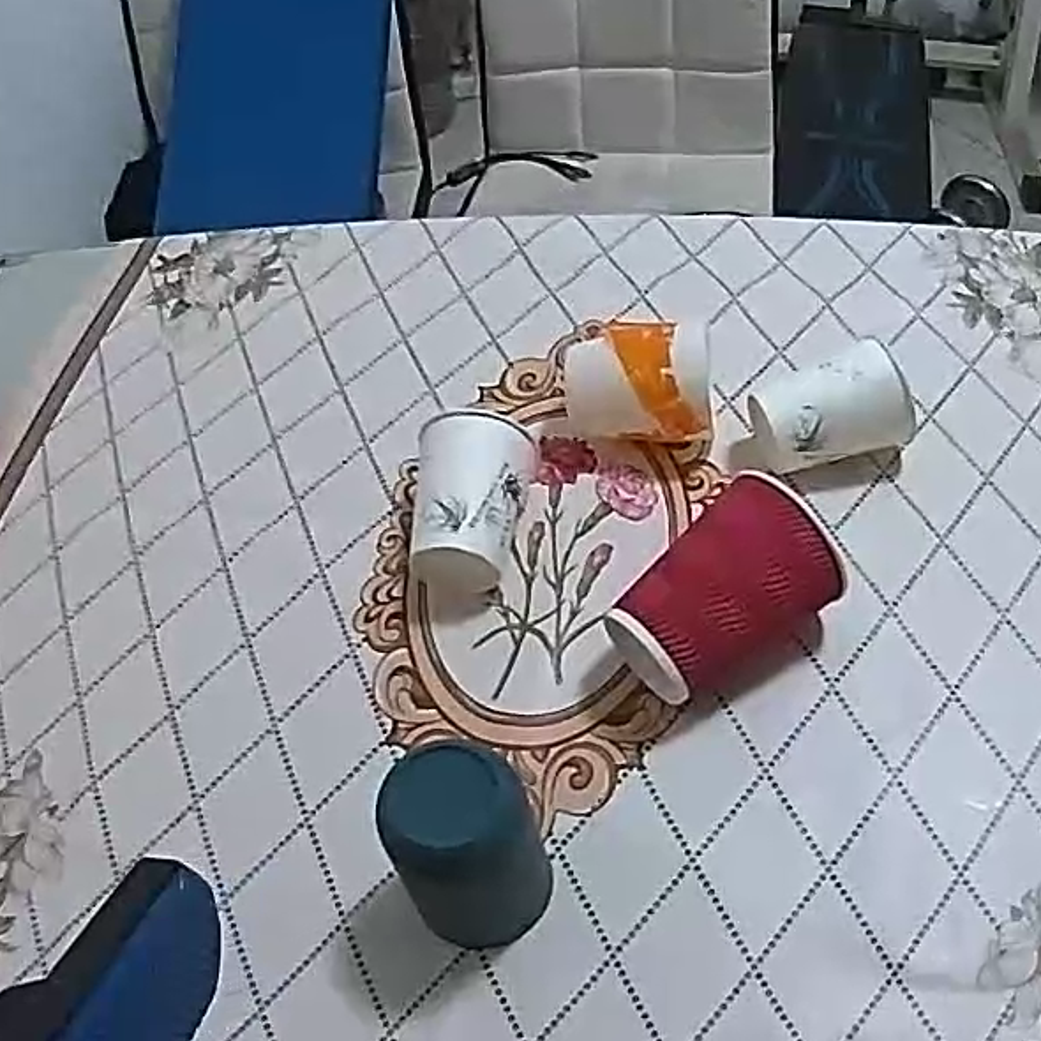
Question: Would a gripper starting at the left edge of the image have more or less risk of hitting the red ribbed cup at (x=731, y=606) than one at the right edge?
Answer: less

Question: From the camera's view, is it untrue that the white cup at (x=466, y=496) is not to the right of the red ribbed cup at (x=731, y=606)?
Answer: no

